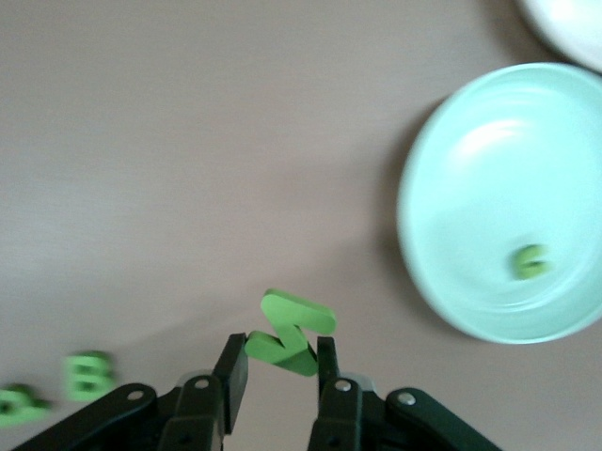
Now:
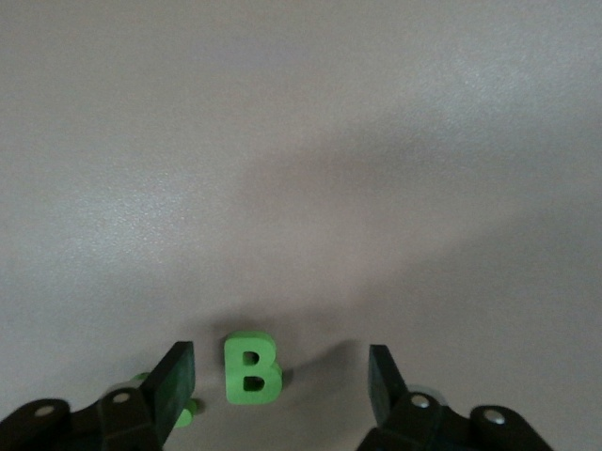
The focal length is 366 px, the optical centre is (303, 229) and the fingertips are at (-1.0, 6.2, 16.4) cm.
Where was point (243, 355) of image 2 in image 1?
[78, 368]
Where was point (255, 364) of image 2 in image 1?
[87, 373]
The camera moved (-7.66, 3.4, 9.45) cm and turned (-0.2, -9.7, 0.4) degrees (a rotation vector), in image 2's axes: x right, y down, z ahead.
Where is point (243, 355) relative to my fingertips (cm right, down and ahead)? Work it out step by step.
In image 1: (78, 368)
Lens distortion: small
Without the rotation = (78, 368) rotated by (0.2, 9.7, -0.4) degrees = (157, 356)
Parallax in x = 157 - 243 = -86 px
Pixels from centre = 157 - 303 = -146 px
Depth = (focal length × move right - pixels from centre × move ahead) / parallax = (366 × (-7.66) - (-146) × 9.45) / (-86) = (-2803.56 - (-1379.7)) / (-86) = -1423.86 / (-86) = 16.6 cm
Right of the camera = (x - centre x) × depth / focal length = (243 - 303) × 16.6 / 366 = -2.7 cm
Down from the camera = (y - centre y) × depth / focal length = (355 - 229) × 16.6 / 366 = 5.7 cm
From the fingertips = (right, down, depth) - fingertips = (-2.7, 5.7, 16.6) - (-1.0, 6.2, 16.4) = (-1.7, -0.5, 0.2) cm
Would closing now pinch that exact spot? yes
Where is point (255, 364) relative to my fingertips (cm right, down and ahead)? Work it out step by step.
In image 1: (87, 373)
Lens distortion: small
Without the rotation = (87, 373) rotated by (0.2, 9.7, -0.4) degrees = (165, 362)
Parallax in x = 165 - 255 = -90 px
Pixels from centre = 165 - 303 = -138 px
Depth = (focal length × move right - pixels from centre × move ahead) / parallax = (366 × (-7.66) - (-138) × 9.45) / (-90) = (-2803.56 - (-1304.1)) / (-90) = -1499.46 / (-90) = 16.7 cm
Right of the camera = (x - centre x) × depth / focal length = (255 - 303) × 16.7 / 366 = -2.2 cm
Down from the camera = (y - centre y) × depth / focal length = (364 - 229) × 16.7 / 366 = 6.2 cm
From the fingertips = (right, down, depth) - fingertips = (-2.2, 6.2, 16.7) - (-1.0, 6.2, 16.4) = (-1.2, 0.0, 0.3) cm
Would closing now pinch that exact spot? yes
